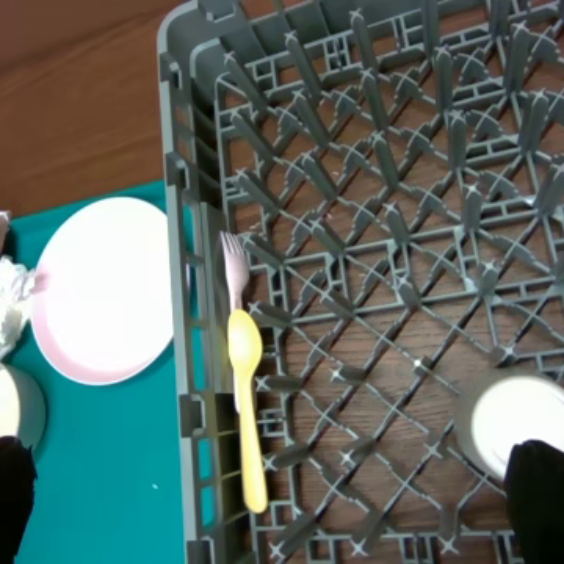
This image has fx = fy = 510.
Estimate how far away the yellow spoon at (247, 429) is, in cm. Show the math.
Actual size ≈ 15.2 cm
Opposite edges: (243, 310), (251, 509)
Apparent size = √((251 − 243)² + (509 − 310)²) = 199 px
Depth = focal length × actual size / apparent size = 510 × 15.2 / 199 = 39.0 cm
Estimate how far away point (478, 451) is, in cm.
27.2
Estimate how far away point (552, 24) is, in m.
0.41
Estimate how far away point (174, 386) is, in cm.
46.9
